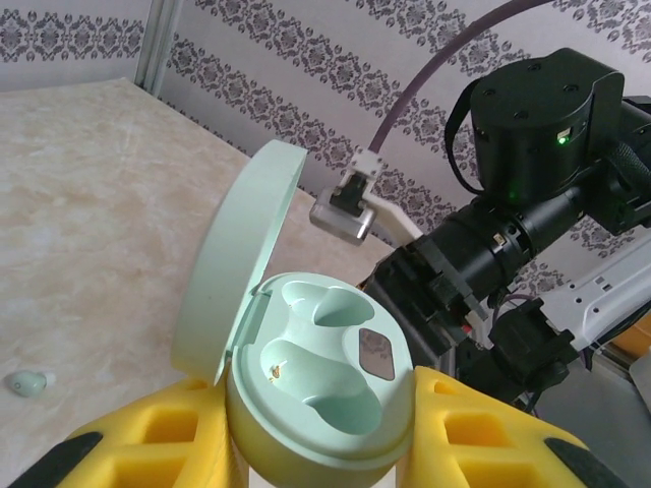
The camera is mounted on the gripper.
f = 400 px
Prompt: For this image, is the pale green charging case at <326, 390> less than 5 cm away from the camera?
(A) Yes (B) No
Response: B

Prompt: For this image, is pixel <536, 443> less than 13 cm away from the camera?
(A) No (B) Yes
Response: B

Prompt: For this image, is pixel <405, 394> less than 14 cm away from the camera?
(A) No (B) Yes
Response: B

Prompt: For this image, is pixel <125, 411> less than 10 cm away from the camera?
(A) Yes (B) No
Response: A

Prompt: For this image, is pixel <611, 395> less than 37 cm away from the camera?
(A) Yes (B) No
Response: B

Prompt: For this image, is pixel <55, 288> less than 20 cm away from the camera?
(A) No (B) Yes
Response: A

